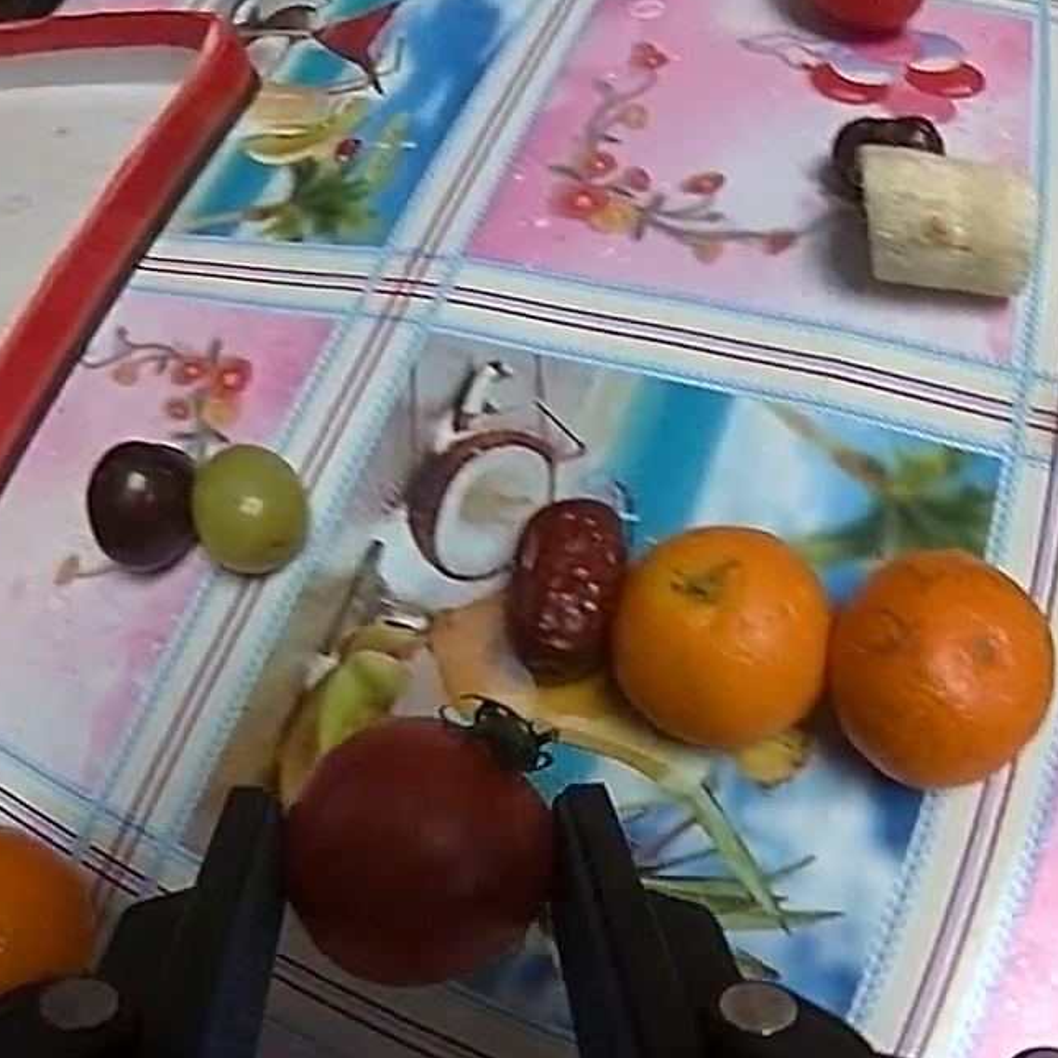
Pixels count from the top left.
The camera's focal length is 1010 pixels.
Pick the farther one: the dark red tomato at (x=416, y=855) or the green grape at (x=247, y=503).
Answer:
green grape
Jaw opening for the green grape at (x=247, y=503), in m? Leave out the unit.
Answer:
0.023
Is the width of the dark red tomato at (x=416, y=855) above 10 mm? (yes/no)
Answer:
Yes
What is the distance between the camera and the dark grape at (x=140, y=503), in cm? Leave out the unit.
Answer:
20.3
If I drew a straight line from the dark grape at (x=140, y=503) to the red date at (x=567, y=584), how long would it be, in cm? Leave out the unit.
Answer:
9.1
